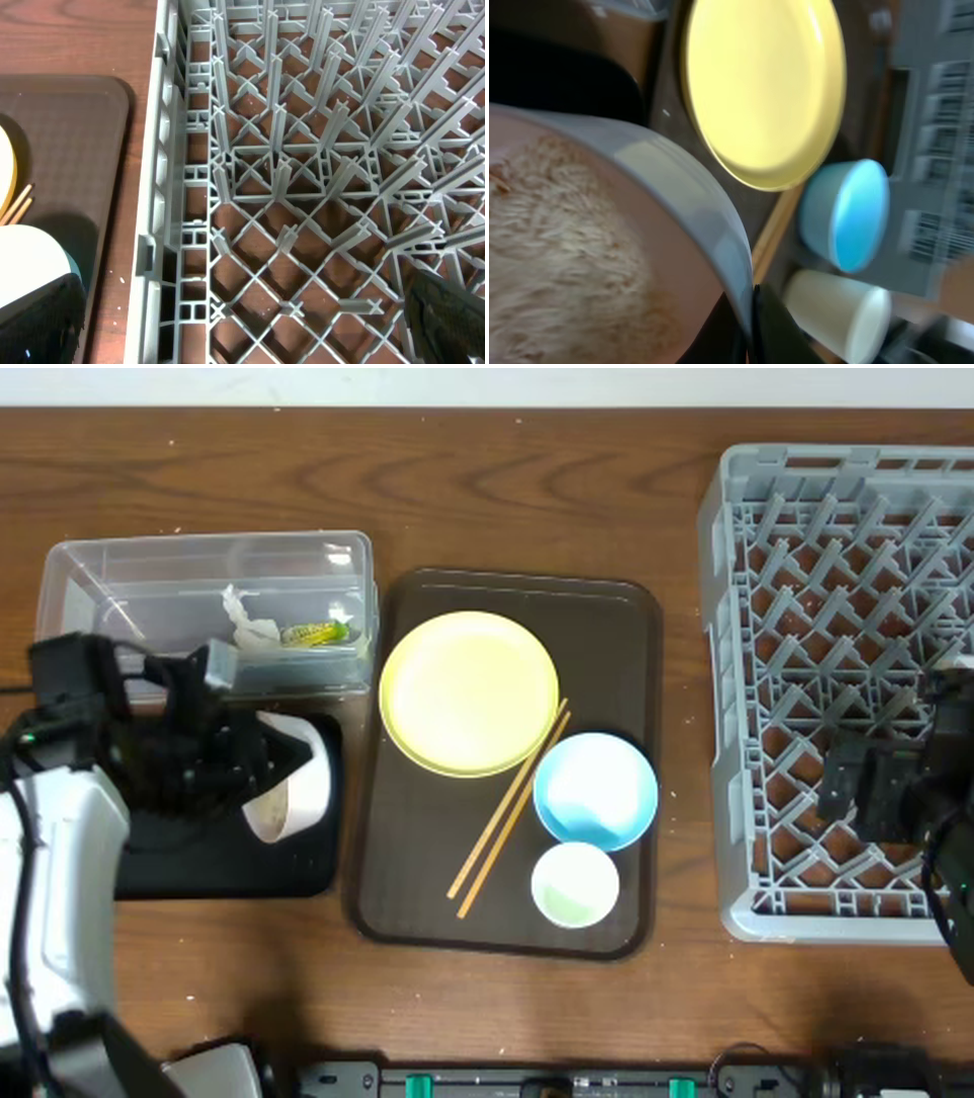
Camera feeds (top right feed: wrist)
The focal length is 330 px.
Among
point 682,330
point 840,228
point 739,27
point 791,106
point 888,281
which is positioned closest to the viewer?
point 682,330

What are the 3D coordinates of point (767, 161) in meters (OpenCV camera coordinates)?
(0.032, -0.018, 0.289)

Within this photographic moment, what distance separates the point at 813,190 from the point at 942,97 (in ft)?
0.729

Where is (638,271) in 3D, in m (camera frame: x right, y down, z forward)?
(-0.034, 0.033, 0.123)

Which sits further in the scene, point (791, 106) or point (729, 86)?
point (791, 106)

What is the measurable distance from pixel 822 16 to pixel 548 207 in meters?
0.271

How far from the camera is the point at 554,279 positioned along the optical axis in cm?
11.3

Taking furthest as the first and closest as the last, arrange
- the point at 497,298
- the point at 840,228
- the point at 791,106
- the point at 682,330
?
the point at 840,228 → the point at 791,106 → the point at 682,330 → the point at 497,298

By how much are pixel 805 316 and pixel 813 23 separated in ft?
0.894

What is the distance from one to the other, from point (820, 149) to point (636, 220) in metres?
0.232

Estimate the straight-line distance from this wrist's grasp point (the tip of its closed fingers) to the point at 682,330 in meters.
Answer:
0.047

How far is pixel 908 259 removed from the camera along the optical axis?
0.413 metres

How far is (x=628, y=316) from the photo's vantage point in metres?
0.124

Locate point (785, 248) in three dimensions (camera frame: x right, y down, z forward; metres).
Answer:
(0.056, 0.068, 0.334)

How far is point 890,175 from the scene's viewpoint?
1.422 ft

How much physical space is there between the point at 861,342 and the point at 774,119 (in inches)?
8.50

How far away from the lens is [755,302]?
7.8 cm

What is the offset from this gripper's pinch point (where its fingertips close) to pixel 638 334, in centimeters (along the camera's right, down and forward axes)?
(-3.9, 2.4, 3.0)

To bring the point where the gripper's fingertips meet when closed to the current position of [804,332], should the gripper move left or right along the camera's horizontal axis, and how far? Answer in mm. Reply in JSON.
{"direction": "right", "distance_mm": 73}

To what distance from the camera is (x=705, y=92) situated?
23.4cm

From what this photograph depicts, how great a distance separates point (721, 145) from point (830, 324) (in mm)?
190

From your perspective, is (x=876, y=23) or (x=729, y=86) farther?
(x=876, y=23)

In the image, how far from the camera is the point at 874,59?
0.400 m

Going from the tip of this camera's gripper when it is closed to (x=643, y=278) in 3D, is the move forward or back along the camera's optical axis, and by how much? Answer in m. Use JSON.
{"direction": "forward", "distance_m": 0.029}

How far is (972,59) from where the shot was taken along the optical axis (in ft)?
1.221

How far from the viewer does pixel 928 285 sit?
395 millimetres

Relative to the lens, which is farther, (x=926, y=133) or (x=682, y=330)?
(x=926, y=133)
